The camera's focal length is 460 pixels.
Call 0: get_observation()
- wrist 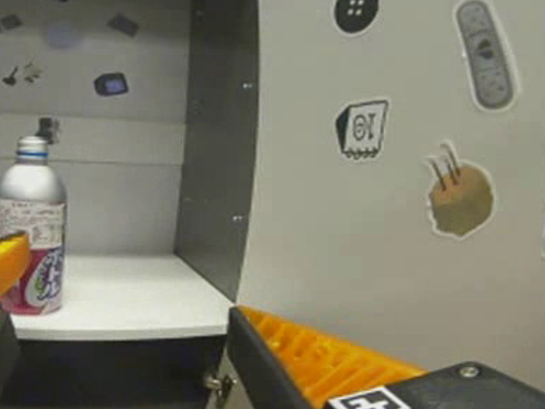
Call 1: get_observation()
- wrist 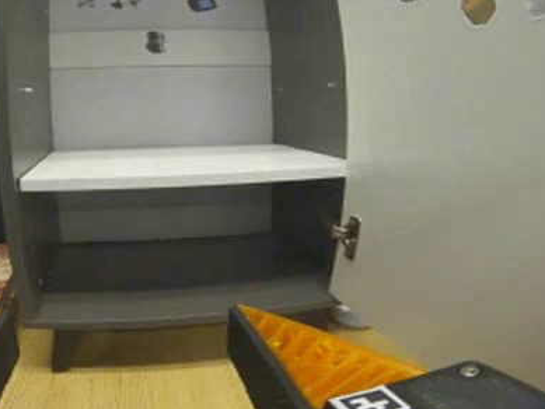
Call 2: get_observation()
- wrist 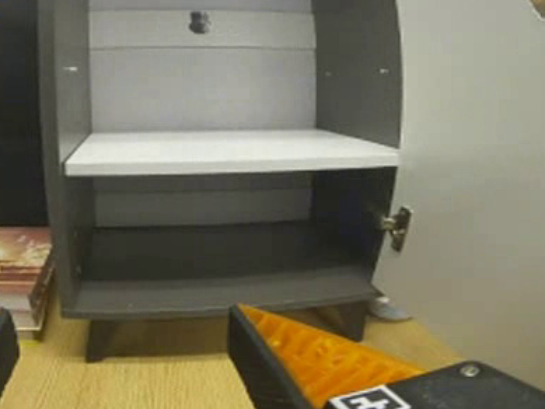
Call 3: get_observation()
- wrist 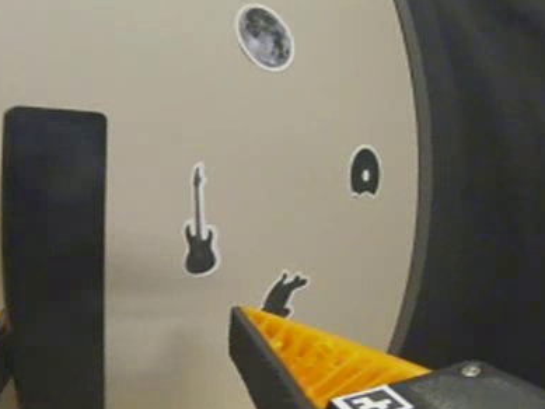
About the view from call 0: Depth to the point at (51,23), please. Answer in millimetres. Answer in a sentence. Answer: By my estimate, the point at (51,23) is 556 mm from the camera.
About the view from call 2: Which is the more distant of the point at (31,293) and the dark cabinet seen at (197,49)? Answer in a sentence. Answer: Depth comparison of the point at (31,293) and the dark cabinet seen at (197,49): the farther is the dark cabinet seen at (197,49).
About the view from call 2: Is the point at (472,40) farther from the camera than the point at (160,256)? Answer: no
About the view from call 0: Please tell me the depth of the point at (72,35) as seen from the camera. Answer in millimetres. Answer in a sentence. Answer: From the lens, the point at (72,35) is about 575 mm away.
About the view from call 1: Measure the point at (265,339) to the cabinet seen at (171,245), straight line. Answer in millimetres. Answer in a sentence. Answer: A string stretched from the point at (265,339) to the cabinet seen at (171,245) would measure 699 mm.
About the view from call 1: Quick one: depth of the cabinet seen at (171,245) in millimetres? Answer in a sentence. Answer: Looking through the camera, the cabinet seen at (171,245) is about 804 mm away.
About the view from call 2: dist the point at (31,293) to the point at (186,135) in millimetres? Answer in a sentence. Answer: The point at (31,293) and the point at (186,135) sit about 358 mm from each other.
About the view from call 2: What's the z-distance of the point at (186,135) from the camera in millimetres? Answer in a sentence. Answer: From the lens, the point at (186,135) is about 674 mm away.
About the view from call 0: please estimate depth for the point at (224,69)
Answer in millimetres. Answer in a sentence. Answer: The photo places the point at (224,69) at a depth of 522 mm.
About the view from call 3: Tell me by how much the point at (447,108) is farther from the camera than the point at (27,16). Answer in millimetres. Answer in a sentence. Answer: Along the optical axis, the point at (447,108) is offset behind the point at (27,16) by 1079 mm.
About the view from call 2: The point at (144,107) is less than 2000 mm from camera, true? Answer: yes
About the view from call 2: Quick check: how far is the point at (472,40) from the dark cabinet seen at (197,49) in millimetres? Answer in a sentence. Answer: Taking depth into account, the point at (472,40) and the dark cabinet seen at (197,49) are 476 mm apart.
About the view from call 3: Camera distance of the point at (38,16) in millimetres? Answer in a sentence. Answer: The point at (38,16) lies at roughly 126 mm from the camera.
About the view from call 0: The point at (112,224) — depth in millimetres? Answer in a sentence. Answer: The distance from the camera to the point at (112,224) is 636 mm.
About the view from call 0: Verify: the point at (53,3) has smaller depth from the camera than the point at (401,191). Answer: no
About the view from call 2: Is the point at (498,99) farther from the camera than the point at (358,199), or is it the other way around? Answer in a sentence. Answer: Depth comparison of the point at (498,99) and the point at (358,199): the farther is the point at (358,199).
